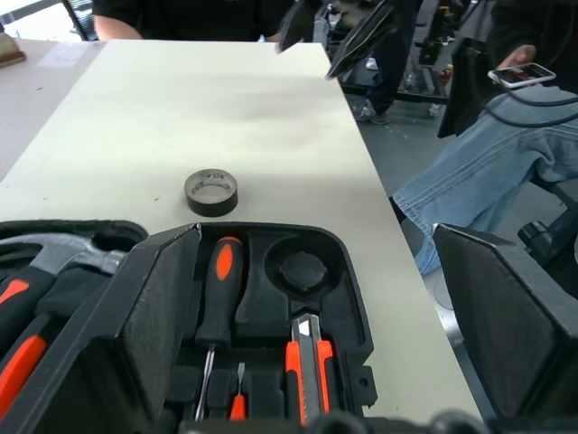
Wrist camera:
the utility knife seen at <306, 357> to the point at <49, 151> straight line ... 14.2 inches.
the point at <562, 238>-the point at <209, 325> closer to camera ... The point at <209, 325>.
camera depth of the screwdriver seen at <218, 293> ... 9.4 inches.
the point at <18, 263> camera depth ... 10.2 inches.
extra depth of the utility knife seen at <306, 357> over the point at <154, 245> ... 5.3 inches.
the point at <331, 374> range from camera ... 8.1 inches.
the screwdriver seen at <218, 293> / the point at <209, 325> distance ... 0.9 inches.
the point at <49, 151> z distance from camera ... 15.3 inches.
